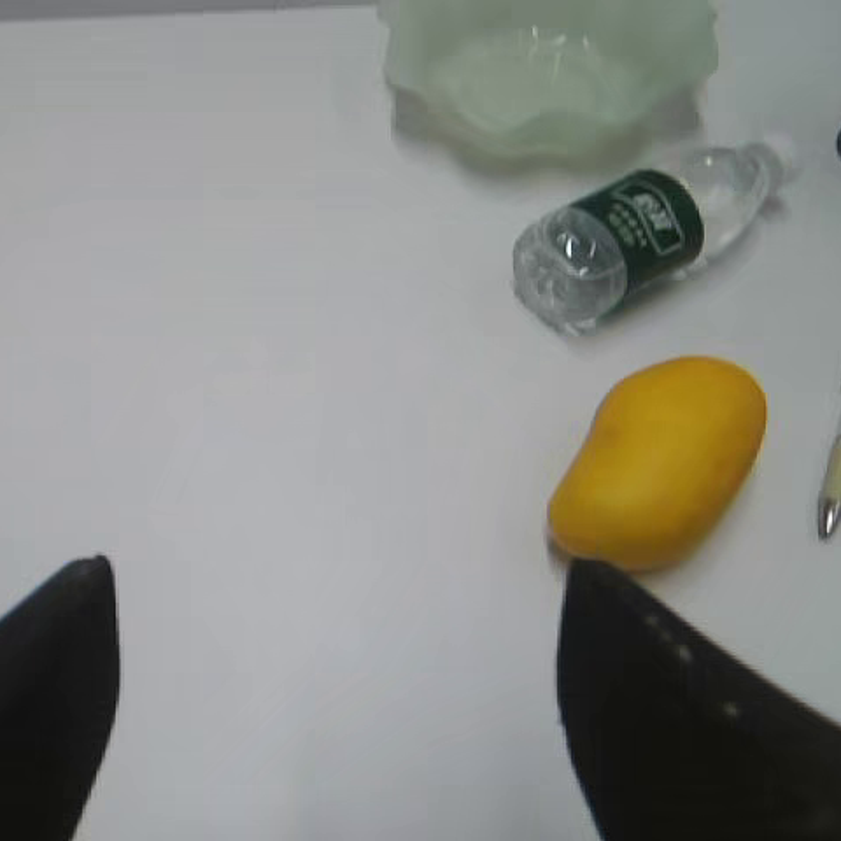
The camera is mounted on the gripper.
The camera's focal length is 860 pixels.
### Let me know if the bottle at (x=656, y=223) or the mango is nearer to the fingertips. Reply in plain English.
The mango is nearer.

